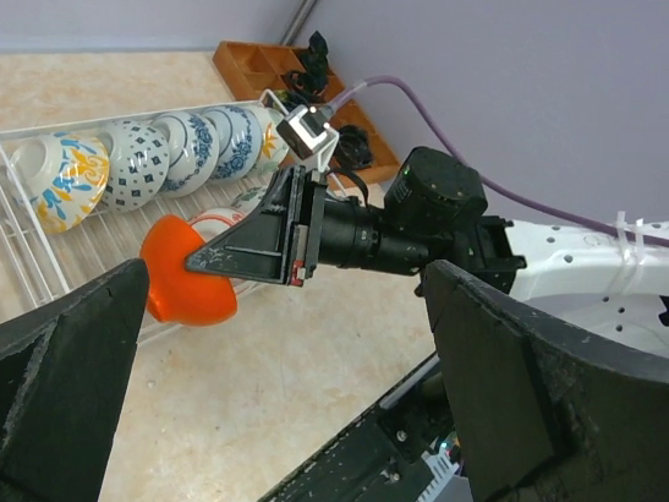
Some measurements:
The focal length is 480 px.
forward gripper travel left to the glossy orange round bowl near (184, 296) (m) = 0.122
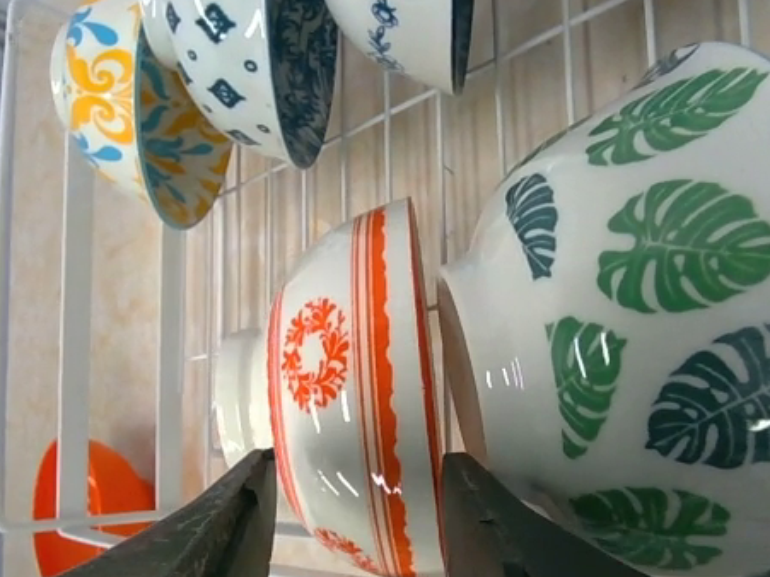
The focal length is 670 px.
forward gripper travel left to the dish rack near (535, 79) (m) = 0.191
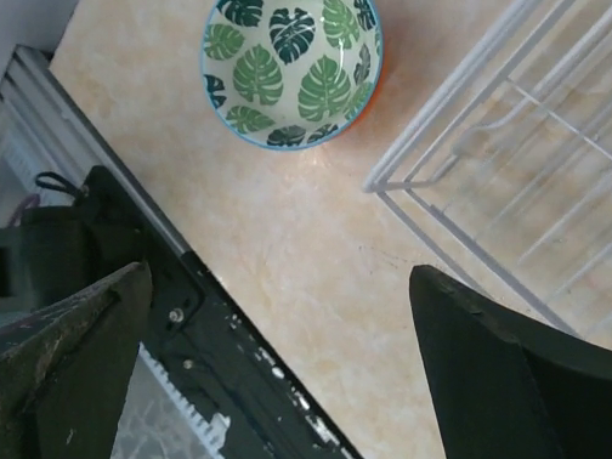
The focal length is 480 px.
forward gripper travel left to the green-patterned bowl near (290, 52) (m) = 0.229
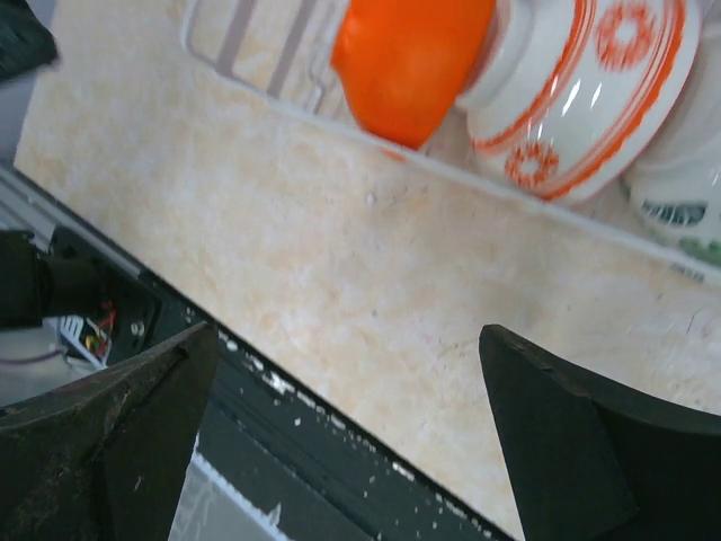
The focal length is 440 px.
forward gripper travel left to the glossy orange round bowl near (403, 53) (m) = 0.128
